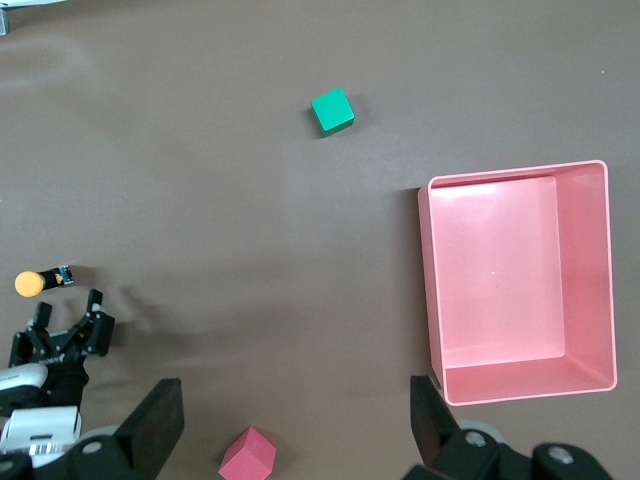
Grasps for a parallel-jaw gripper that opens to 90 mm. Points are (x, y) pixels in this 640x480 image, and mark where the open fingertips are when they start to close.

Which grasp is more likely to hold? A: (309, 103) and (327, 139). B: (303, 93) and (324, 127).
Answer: A

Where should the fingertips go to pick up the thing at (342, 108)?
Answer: [[311, 123], [353, 104]]

